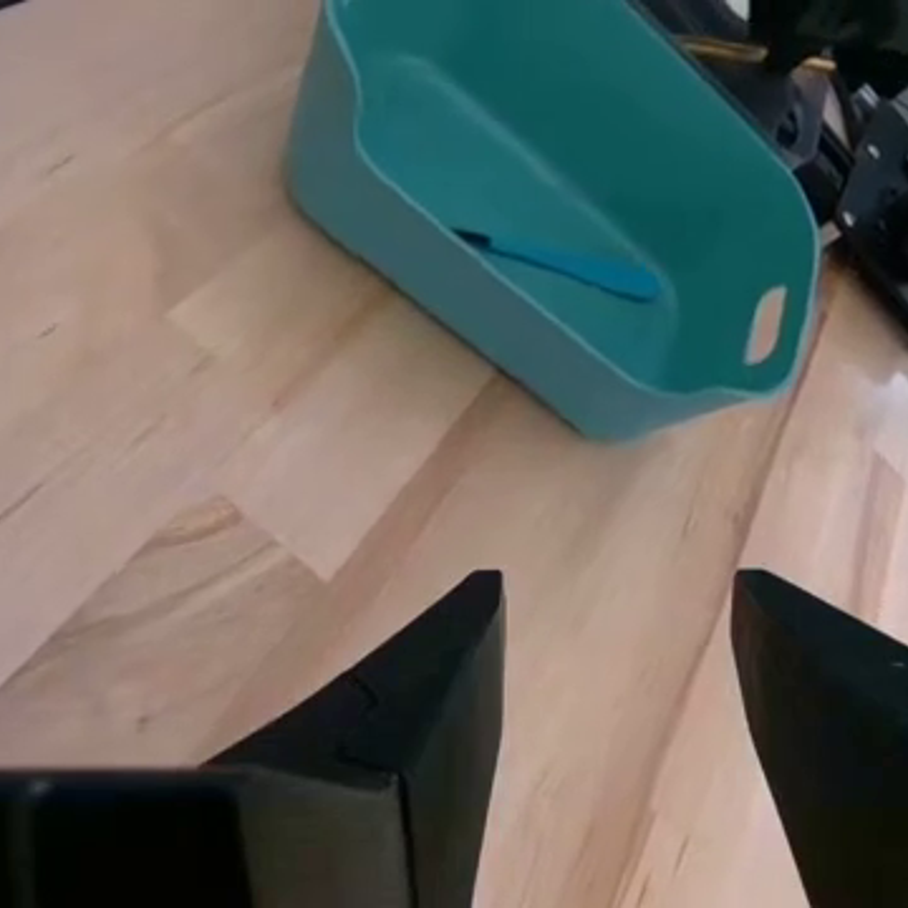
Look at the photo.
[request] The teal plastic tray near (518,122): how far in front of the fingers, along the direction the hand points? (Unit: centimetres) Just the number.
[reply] 32
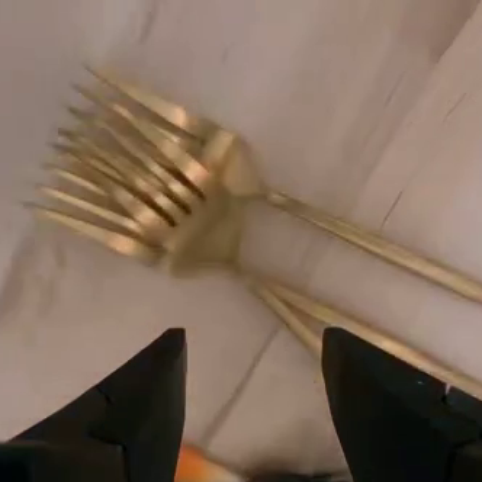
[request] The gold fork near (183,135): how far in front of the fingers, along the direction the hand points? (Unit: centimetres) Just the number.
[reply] 5
